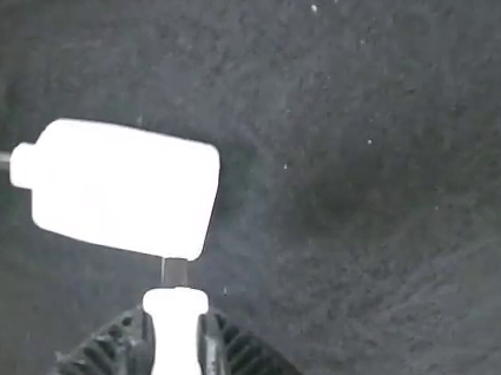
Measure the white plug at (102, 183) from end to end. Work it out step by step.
True span: about 5.7 cm
Endpoints: (10, 165), (213, 205)
Apparent span = sqrt((213 - 10)^2 + (205 - 165)^2) = 207 px
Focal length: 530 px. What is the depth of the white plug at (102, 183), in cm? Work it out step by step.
Depth = focal length * true span / apparent span = 530 * 5.7 / 207 = 14.6 cm
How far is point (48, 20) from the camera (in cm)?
13.5
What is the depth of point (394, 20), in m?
0.13
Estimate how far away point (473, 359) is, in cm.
19.6
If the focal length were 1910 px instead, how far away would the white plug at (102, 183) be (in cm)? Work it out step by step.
Depth = focal length * true span / apparent span = 1910 * 5.7 / 207 = 52.6 cm
